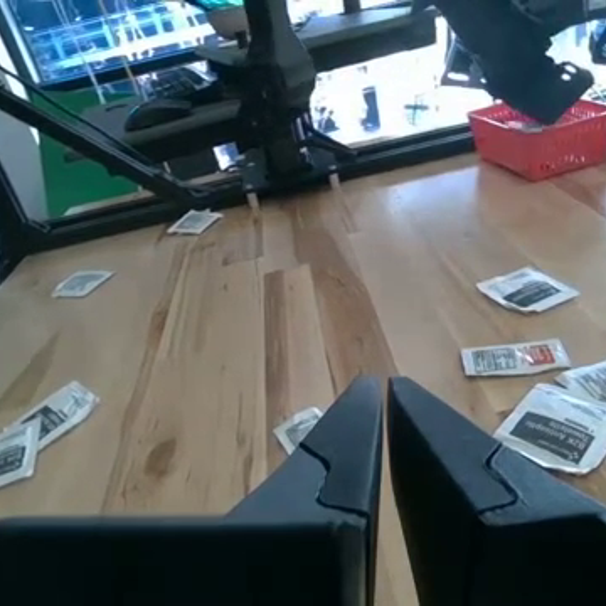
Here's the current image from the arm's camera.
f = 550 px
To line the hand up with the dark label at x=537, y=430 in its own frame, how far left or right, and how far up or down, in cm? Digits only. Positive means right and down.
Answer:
[9.4, 10.6]
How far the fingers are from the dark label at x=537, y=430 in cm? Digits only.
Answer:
20.5
